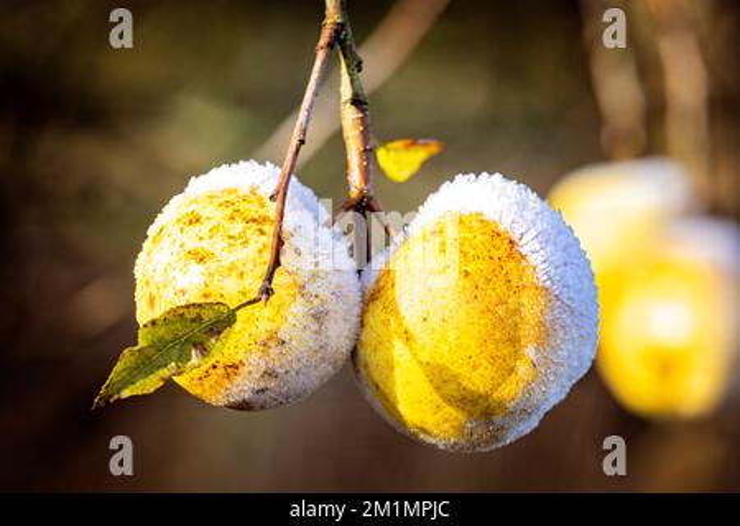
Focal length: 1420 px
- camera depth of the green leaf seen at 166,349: 35.7 centimeters
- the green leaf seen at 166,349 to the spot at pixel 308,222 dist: 5.5 centimeters
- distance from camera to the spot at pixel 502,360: 37.4 centimeters
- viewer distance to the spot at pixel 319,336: 37.9 centimeters
